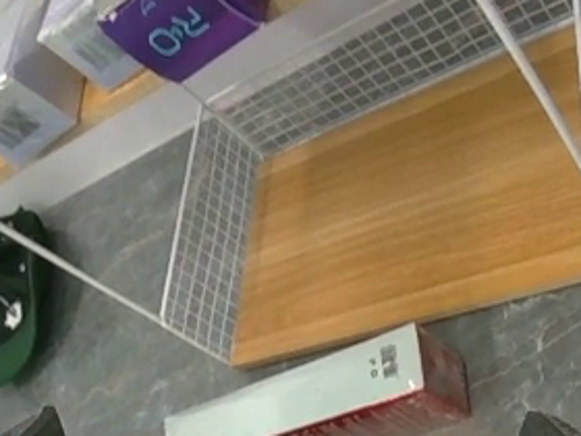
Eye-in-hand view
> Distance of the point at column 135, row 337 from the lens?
0.703 metres
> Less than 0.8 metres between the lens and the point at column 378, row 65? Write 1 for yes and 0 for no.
1
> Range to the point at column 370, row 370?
0.443 metres
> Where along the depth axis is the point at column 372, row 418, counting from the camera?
0.446 metres
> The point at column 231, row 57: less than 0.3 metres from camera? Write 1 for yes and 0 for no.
0
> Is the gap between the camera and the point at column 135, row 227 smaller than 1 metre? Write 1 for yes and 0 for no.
1
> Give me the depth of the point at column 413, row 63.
0.609 metres
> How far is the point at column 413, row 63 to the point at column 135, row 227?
0.324 metres
